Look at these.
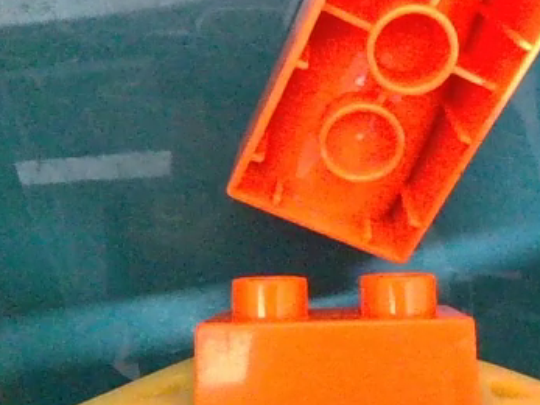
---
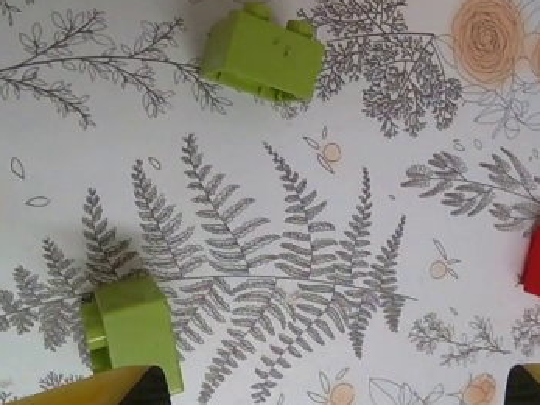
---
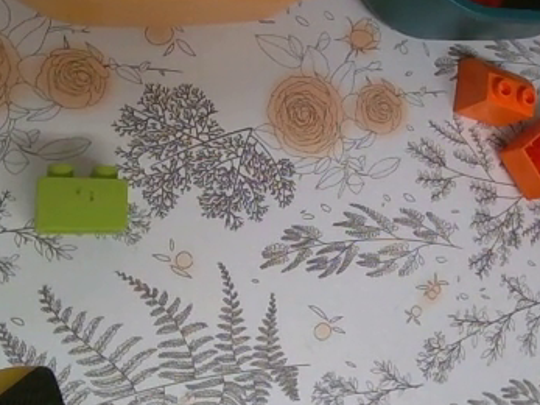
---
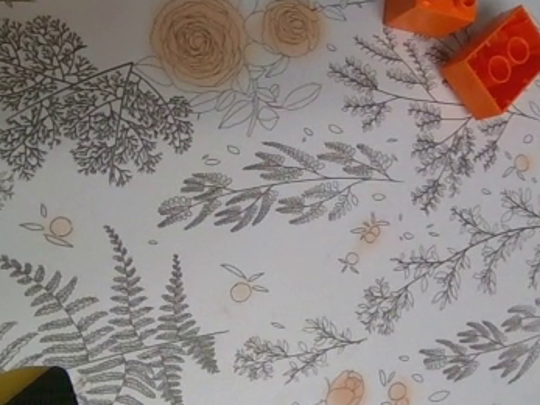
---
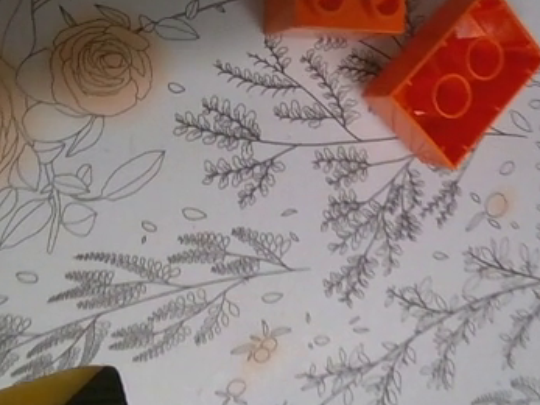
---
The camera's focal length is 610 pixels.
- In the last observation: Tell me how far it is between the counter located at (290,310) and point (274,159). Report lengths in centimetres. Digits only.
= 4.9
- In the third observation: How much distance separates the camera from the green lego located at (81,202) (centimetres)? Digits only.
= 22.8
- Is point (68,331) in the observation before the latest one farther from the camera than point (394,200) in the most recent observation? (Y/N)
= Y.
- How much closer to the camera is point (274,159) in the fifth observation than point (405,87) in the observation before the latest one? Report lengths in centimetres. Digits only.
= 9.5
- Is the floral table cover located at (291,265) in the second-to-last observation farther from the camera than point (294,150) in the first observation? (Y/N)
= Y.
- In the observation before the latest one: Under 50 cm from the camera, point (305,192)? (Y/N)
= Y.
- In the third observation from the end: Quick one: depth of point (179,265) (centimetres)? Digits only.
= 26.8
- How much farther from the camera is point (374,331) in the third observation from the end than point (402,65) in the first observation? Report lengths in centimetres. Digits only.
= 21.2
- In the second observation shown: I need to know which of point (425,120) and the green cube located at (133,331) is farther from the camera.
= point (425,120)
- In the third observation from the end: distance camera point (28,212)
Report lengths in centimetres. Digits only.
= 25.1
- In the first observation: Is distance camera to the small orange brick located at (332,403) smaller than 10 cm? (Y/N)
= Y.
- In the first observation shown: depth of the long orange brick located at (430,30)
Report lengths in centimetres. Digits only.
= 8.1
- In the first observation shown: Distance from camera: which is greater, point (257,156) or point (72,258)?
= point (72,258)
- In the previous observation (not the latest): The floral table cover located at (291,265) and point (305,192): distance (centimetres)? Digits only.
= 3.2
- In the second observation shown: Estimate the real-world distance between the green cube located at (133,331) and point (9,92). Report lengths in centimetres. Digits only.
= 8.4
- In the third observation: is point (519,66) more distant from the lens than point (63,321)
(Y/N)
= Y.
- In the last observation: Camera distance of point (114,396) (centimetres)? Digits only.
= 9.4
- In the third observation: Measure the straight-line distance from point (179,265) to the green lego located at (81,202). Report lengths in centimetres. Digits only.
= 5.7
